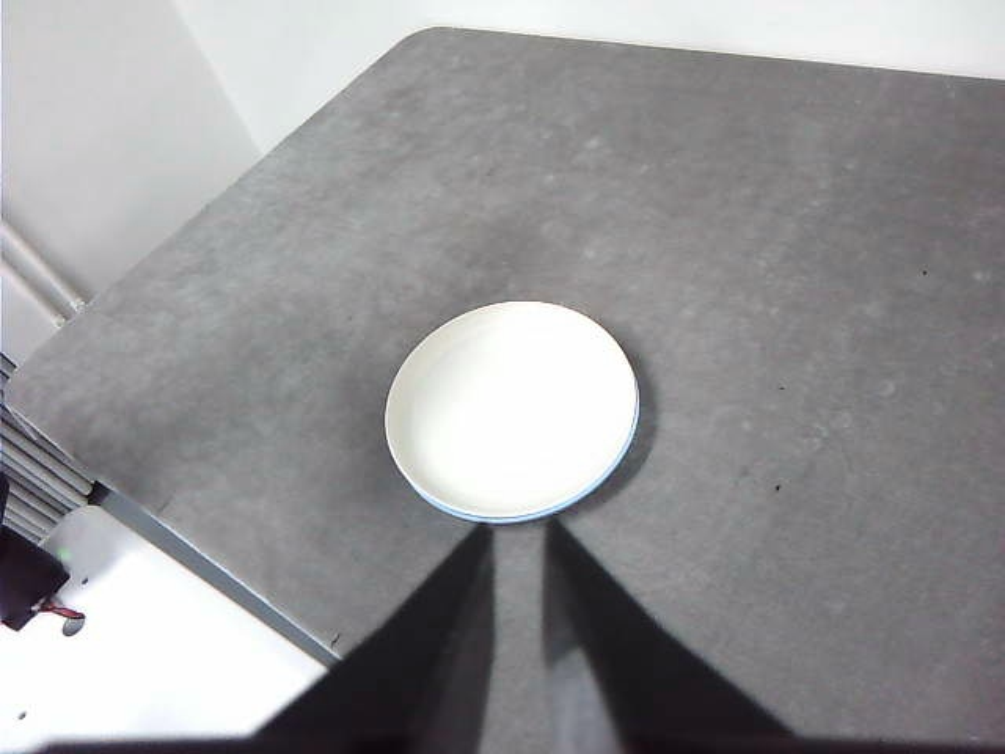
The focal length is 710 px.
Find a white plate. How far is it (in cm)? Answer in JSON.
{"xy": [511, 415], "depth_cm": 57.6}
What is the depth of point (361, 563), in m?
0.540
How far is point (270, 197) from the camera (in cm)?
86.5
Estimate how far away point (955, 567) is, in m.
0.440
